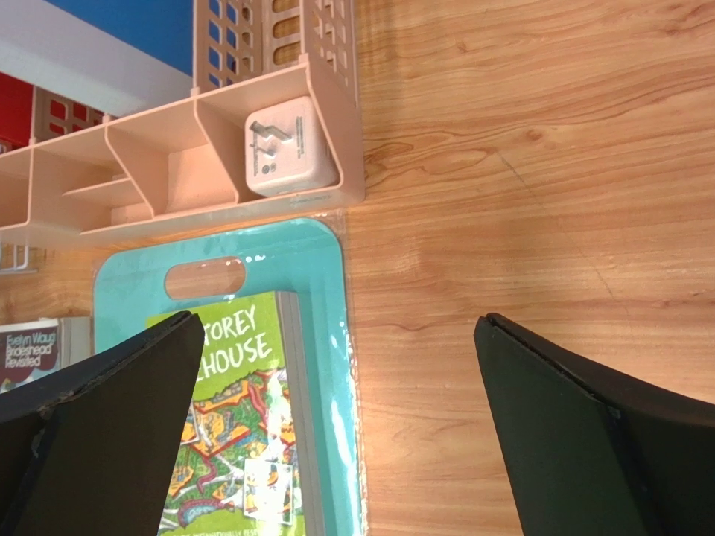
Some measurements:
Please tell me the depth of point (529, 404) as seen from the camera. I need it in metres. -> 0.109 metres.
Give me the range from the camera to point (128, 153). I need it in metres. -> 0.348 metres.
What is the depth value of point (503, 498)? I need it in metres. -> 0.295 metres.
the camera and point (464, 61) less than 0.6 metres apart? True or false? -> True.
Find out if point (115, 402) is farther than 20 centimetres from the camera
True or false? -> False.
